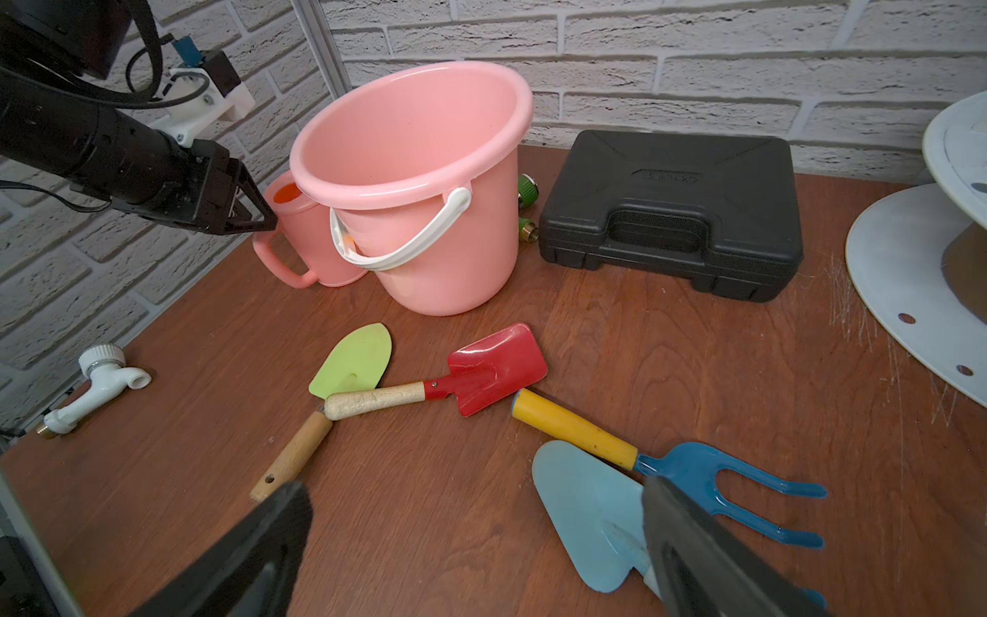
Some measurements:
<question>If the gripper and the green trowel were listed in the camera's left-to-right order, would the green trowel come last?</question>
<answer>no</answer>
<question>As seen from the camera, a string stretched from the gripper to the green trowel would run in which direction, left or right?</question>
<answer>left</answer>
